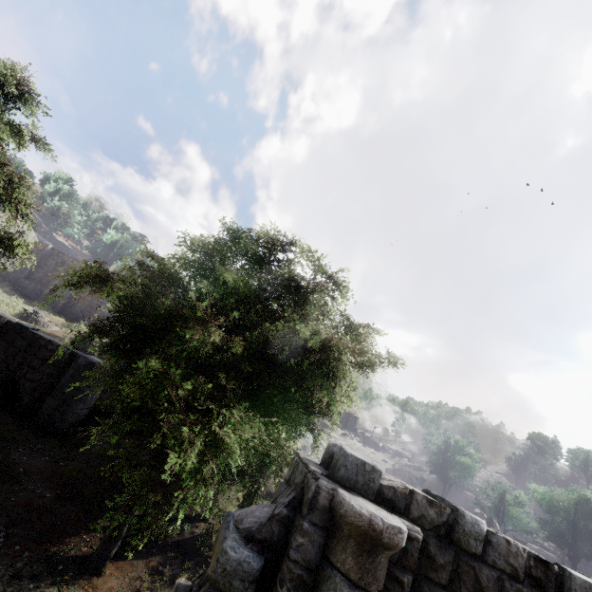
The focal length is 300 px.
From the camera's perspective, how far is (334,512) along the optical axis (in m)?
3.07

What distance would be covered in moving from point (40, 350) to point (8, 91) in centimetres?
1048

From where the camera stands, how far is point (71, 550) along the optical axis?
8.20 m

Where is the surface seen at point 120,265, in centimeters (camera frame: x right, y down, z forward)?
(-3515, -615, 6071)

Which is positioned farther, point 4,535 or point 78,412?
point 78,412

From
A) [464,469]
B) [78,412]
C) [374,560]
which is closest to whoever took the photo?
[374,560]

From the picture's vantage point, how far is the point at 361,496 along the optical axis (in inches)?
134

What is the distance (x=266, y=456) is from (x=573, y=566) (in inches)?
2320

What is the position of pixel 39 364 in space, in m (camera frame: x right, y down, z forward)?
(-11.49, 3.08, 13.63)

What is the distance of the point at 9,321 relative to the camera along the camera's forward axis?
13.9 metres

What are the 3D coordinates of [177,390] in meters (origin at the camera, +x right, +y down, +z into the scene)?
(-1.84, 1.47, 4.74)

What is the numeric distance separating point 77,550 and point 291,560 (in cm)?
889

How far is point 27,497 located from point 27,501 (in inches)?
6.7

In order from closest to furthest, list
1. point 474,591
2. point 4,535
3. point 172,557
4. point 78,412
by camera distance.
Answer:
1. point 474,591
2. point 4,535
3. point 172,557
4. point 78,412

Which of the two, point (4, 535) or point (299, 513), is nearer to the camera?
point (299, 513)

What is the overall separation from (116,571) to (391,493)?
914 cm

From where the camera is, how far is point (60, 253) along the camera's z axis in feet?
111

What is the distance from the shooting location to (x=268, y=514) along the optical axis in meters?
3.47

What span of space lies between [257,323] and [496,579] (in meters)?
7.81

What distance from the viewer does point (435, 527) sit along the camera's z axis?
11.6 feet

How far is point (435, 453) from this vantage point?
60228 millimetres

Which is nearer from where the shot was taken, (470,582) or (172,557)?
(470,582)

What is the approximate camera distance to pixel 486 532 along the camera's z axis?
11.8 ft
